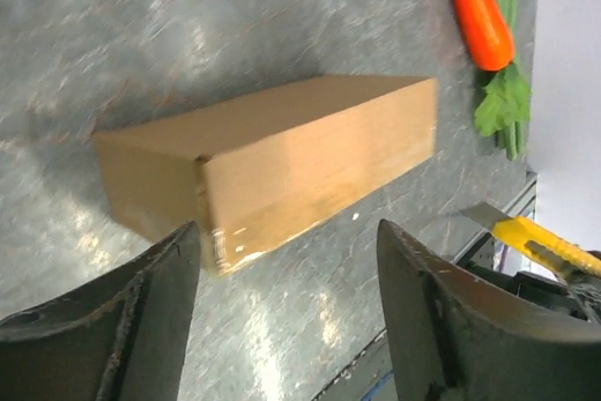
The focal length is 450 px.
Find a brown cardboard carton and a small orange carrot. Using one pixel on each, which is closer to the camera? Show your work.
Brown cardboard carton: at (261, 165), depth ≈ 18.4 cm
Small orange carrot: at (486, 32), depth ≈ 47.3 cm
Compare the depths: 18.4 < 47.3
Answer: brown cardboard carton
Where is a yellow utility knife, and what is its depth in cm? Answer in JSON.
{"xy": [519, 232], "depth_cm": 24.8}
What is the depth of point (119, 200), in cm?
22.6
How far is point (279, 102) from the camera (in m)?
0.257
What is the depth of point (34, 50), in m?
0.201
